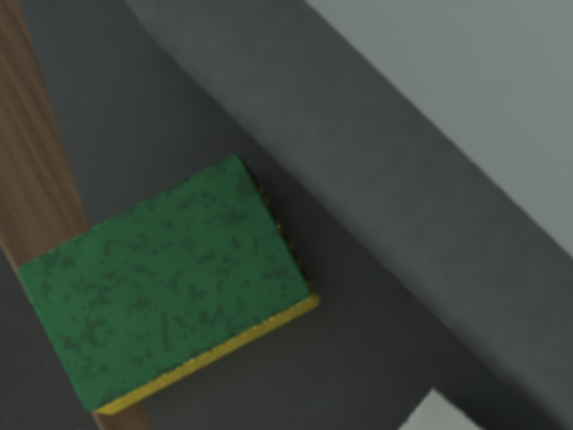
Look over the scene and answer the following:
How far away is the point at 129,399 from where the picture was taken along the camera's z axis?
64.7 centimetres

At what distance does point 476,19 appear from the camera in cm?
23.7

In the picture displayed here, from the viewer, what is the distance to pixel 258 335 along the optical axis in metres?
0.66

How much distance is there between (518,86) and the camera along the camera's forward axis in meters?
0.23

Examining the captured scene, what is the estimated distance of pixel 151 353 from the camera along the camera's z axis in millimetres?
629

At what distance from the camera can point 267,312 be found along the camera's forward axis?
62.7 cm

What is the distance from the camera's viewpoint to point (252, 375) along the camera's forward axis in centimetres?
65.9

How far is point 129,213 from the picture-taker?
25.13 inches
